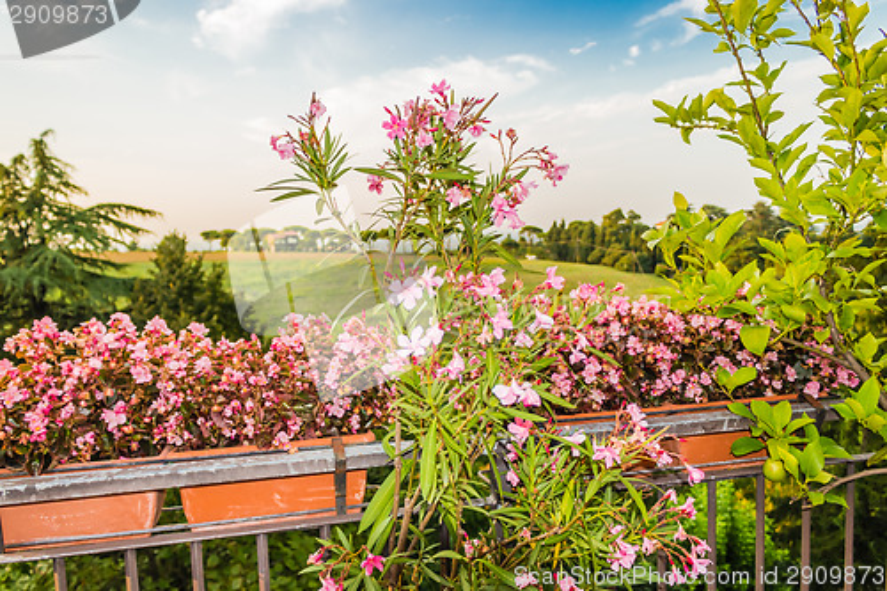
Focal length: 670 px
How wide does the hand have to open to take the railing post seen at (850,526), in m? 0.02
Give me the depth of the railing post seen at (850,526). [m] 1.79
